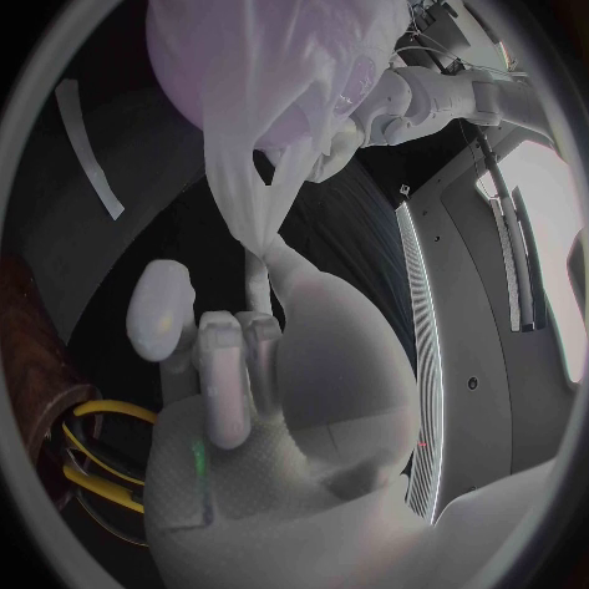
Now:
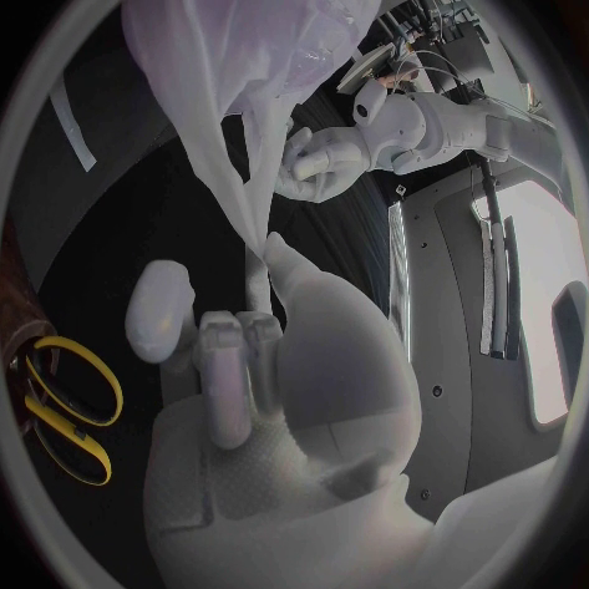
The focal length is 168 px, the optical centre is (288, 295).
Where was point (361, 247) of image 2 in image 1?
[376, 255]
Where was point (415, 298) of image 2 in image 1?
[436, 293]
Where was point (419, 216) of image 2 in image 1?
[426, 210]
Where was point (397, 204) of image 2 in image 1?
[404, 205]
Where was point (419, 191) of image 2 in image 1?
[422, 185]
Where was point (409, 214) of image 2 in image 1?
[416, 212]
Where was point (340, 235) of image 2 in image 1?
[355, 248]
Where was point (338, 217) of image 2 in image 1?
[349, 230]
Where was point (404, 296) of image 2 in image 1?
[425, 294]
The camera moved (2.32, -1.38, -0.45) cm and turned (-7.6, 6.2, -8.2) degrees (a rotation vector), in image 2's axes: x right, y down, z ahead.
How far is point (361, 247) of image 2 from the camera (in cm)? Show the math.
Match in image 1: (376, 255)
Lens distortion: too large to triangulate
Depth by eye: about 125.7 cm
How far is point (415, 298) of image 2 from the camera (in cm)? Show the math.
Match in image 1: (436, 293)
Lens distortion: too large to triangulate
Depth by eye: about 135.1 cm
